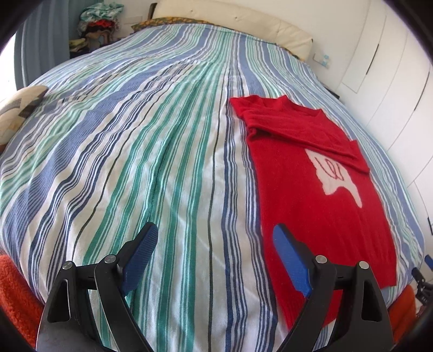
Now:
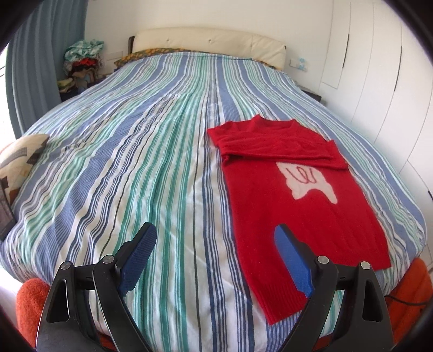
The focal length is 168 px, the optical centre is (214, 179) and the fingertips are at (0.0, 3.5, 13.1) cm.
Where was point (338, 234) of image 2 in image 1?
[362, 241]
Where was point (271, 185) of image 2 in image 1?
[301, 172]
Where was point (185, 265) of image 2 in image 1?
[197, 265]
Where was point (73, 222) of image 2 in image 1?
[51, 187]
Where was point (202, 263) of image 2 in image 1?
[219, 264]
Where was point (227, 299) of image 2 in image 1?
[249, 315]
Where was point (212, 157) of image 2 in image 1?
[235, 128]
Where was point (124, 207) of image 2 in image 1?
[119, 173]
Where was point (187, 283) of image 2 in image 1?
[199, 293]
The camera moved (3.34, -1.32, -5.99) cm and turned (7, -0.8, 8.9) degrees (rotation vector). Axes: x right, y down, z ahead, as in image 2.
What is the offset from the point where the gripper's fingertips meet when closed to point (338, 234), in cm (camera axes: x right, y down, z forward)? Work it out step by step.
In image 1: (362, 241)
Lens distortion: too large to triangulate
Depth ≈ 20.9 cm
Right of the camera ≈ 20.3 cm
Down from the camera ≈ 9.0 cm
Offset = (right, down, depth) − fingertips = (20.3, 9.0, 20.9) − (0.0, 3.5, 13.1) = (20.3, 5.5, 7.8) cm
Would closing now pinch that exact spot? no
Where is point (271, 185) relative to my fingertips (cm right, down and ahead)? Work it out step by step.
In image 1: (301, 172)
Lens distortion: too large to triangulate
Depth ≈ 28.7 cm
Right of the camera ≈ 10.1 cm
Down from the camera ≈ 1.0 cm
Offset = (right, down, depth) − fingertips = (10.1, 1.0, 28.7) − (0.0, 3.5, 13.1) = (10.1, -2.5, 15.6) cm
Would closing now pinch that exact spot? no
